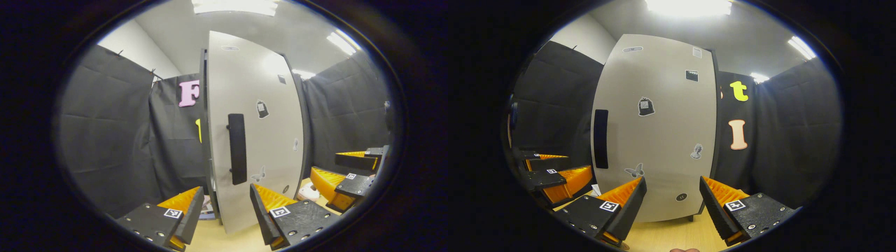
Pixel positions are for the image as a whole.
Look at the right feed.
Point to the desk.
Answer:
(672, 234)

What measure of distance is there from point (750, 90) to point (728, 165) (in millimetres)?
981

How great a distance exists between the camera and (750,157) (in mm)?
814

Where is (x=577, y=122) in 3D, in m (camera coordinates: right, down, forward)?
(-0.834, -0.063, 0.717)

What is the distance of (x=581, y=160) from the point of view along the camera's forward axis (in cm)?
68.7

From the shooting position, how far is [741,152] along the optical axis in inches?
33.33

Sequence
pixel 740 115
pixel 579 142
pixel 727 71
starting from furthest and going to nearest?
pixel 727 71 > pixel 740 115 > pixel 579 142

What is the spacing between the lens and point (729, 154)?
0.861m

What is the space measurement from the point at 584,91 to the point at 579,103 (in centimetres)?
14.8

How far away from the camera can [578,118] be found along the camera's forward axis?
0.725m

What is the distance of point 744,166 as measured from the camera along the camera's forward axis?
0.802 meters

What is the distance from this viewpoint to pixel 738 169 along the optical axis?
2.658 feet

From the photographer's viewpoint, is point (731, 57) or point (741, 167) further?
point (731, 57)

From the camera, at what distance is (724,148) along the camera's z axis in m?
0.885

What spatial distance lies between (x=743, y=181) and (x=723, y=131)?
0.582 metres

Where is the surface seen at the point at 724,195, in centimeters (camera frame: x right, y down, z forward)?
(5.4, 7.9, 8.6)

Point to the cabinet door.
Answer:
(658, 133)

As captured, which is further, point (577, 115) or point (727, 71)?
point (727, 71)

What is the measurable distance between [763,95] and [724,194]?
1282mm
